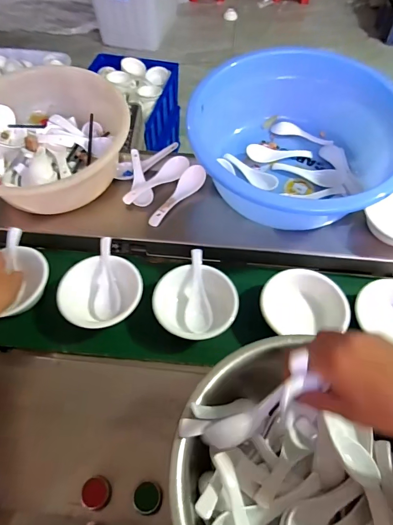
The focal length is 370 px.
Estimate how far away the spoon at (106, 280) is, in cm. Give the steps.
Opposite edges: (104, 237), (104, 321)
True size across the view ~ 12.2 cm
Size in pixels = 321 - 237 = 84 px
Distance = focal length * true size / size in pixels = 370 * 12.2 / 84 = 53.7 cm
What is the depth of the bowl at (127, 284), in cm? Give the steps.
Opposite edges: (56, 292), (142, 292)
True size across the view ~ 12.5 cm
Size in pixels = 142 - 56 = 86 px
Distance = focal length * true size / size in pixels = 370 * 12.5 / 86 = 53.8 cm
